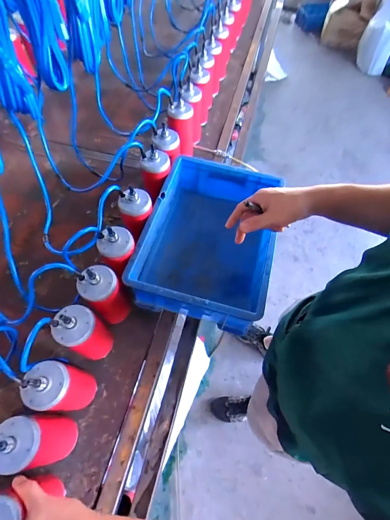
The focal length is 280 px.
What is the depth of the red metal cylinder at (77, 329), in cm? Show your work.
Opposite edges: (53, 317), (112, 347)
True size ~ 13.6 cm
Size in the image = sqrt((112 - 53)**2 + (347 - 317)**2) = 66 px
Distance from the camera = focal length * true size / size in the image = 280 * 13.6 / 66 = 57.7 cm
